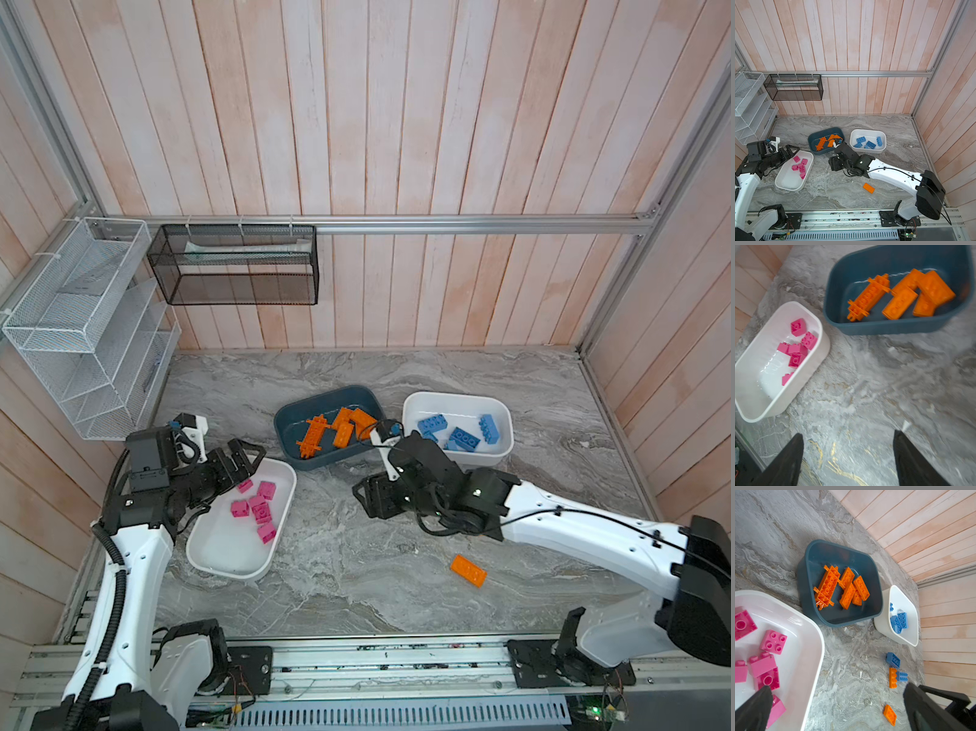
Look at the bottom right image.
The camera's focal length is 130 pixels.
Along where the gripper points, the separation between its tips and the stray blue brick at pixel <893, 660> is 296 millimetres.
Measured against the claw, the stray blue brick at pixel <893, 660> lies right.
